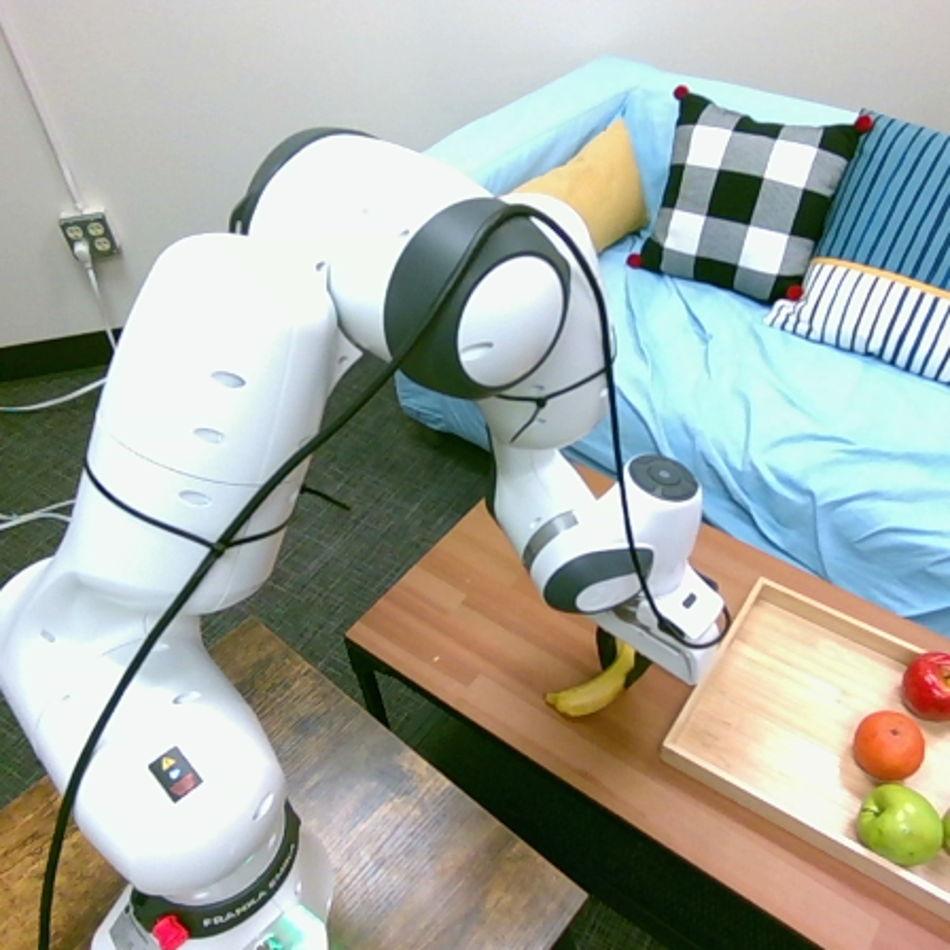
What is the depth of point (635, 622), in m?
0.946
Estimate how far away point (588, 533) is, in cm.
78.8
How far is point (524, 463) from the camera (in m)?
0.813
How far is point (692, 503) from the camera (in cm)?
80.3
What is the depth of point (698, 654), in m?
0.892
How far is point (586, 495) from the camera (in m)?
0.837
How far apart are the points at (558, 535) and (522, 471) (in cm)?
7.5
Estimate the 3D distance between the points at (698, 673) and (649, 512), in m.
0.226
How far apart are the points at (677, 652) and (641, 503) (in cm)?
21.8
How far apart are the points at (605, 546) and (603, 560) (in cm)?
1.4
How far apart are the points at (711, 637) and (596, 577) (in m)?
0.196
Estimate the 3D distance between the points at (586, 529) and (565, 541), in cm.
2.3
